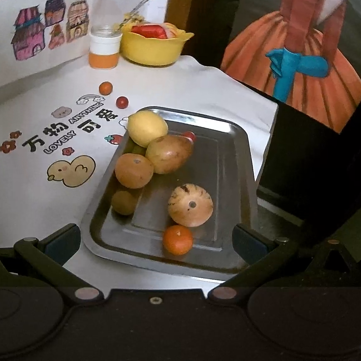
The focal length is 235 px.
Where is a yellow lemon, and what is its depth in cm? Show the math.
Position in the image: (147, 128)
Endpoints: (130, 137), (160, 116)
Apparent size = sqrt((160 - 130)^2 + (137 - 116)^2) = 37 px
Real size: about 5.5 cm
Depth = focal length * real size / apparent size = 235 * 5.5 / 37 = 34.9 cm
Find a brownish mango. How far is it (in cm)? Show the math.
Position in the image: (169, 154)
Endpoints: (145, 154), (191, 154)
Apparent size = 191 - 145 = 46 px
Real size: about 6.4 cm
Depth = focal length * real size / apparent size = 235 * 6.4 / 46 = 32.7 cm
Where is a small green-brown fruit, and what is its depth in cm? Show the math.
Position in the image: (124, 202)
Endpoints: (111, 198), (135, 206)
Apparent size = sqrt((135 - 111)^2 + (206 - 198)^2) = 25 px
Real size: about 3.0 cm
Depth = focal length * real size / apparent size = 235 * 3.0 / 25 = 28.2 cm
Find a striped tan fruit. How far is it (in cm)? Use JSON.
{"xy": [190, 204], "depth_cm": 25.4}
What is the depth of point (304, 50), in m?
0.665
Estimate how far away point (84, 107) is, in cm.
42.8
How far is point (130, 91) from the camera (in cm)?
49.8
